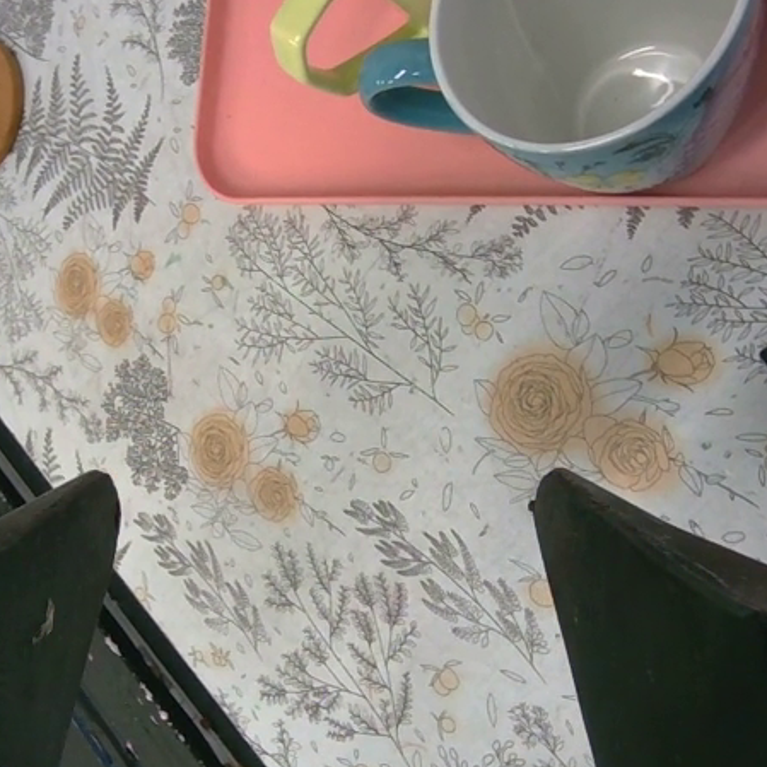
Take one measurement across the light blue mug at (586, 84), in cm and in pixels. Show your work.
Physical size ≈ 11.2 cm
Opposite edges: (359, 84), (745, 84)
Size in pixels = 745 - 359 = 386 px
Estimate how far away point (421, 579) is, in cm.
33.0
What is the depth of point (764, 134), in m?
0.254
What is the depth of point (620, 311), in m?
0.283
